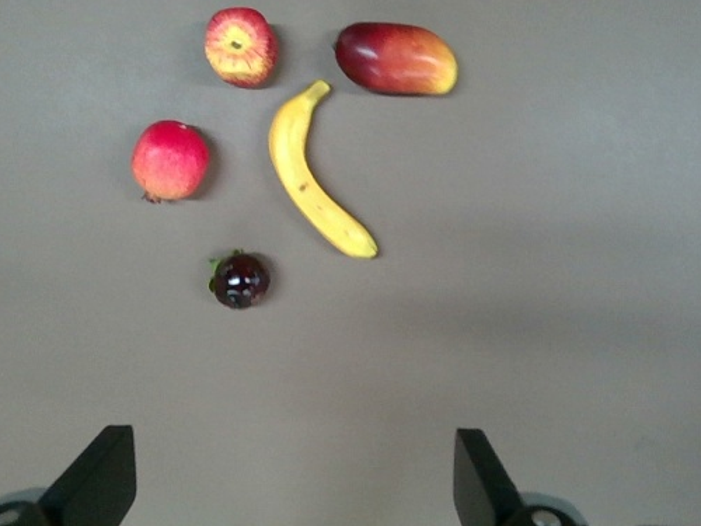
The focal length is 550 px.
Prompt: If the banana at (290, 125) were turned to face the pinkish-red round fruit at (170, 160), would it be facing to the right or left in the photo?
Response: left

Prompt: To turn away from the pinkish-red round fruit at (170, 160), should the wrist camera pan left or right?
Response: right

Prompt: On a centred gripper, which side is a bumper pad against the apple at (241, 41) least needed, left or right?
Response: right

